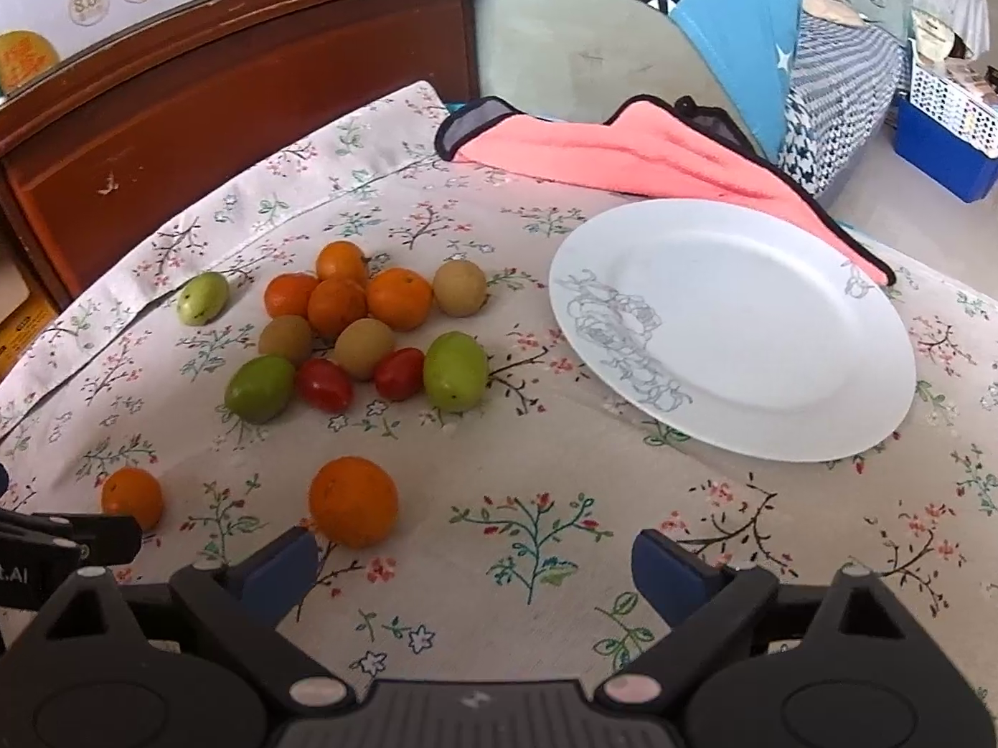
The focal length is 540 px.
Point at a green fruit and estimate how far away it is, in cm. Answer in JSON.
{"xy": [455, 371], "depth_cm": 21.8}
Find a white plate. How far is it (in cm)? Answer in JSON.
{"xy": [718, 316], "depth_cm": 25.4}
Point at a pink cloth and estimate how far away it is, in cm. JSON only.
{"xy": [646, 151], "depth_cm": 33.6}
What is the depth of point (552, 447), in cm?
21.4
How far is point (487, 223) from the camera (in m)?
0.328
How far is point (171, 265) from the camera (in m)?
0.323
